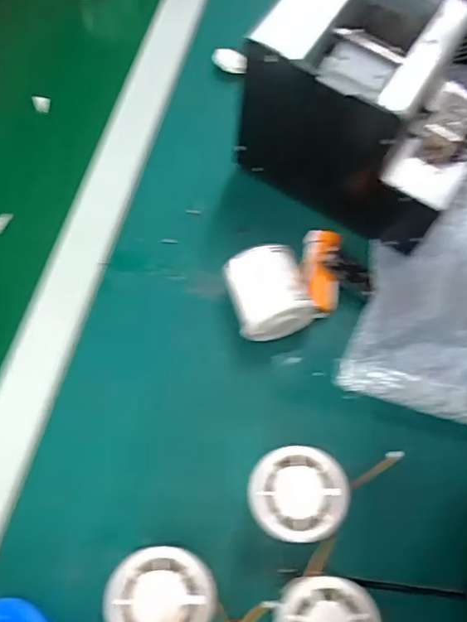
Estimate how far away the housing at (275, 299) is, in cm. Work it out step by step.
Edges: (249, 248), (283, 338)
Actual span ≈ 7.7 cm
Apparent span = √((283 - 249)² + (338 - 248)²) = 96 px
Focal length ≈ 540 px
Depth = focal length × actual span / apparent span = 540 × 7.7 / 96 = 43.3 cm
